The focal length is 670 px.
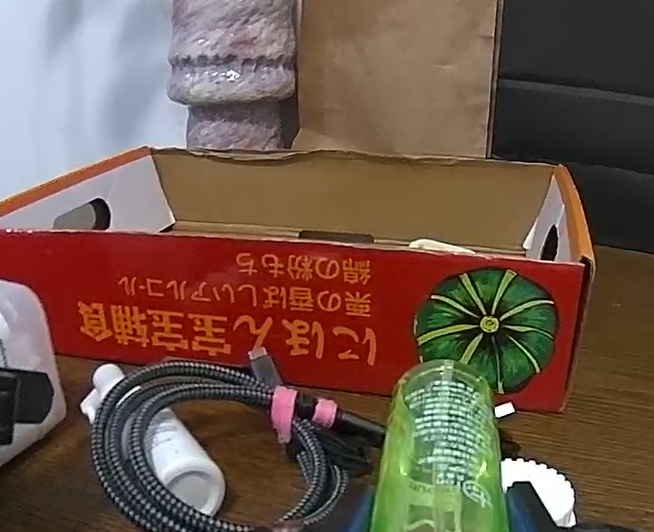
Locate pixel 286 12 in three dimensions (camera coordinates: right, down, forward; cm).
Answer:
(-4.8, -26.1, 65.7)

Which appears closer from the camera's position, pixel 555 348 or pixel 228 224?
pixel 555 348

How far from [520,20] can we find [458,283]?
1.116 feet

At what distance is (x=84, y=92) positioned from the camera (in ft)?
2.946

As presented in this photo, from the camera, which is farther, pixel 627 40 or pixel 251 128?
pixel 251 128

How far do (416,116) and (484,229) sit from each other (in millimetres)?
171

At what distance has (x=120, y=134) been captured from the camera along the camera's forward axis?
88.9 centimetres

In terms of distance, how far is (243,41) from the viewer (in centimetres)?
63.4

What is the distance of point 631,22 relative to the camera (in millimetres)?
473

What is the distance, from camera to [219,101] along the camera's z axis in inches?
25.64

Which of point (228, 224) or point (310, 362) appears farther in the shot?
point (228, 224)

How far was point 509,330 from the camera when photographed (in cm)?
27.2

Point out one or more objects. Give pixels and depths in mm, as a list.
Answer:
- green bottle (443, 474): 126 mm
- box (276, 312): 299 mm

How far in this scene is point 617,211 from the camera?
513 mm

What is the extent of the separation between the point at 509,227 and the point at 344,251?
245 millimetres

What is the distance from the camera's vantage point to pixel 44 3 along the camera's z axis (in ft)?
2.921

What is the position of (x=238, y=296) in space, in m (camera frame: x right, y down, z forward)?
(-0.040, 0.013, 0.301)

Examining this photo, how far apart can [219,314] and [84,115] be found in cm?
71.8
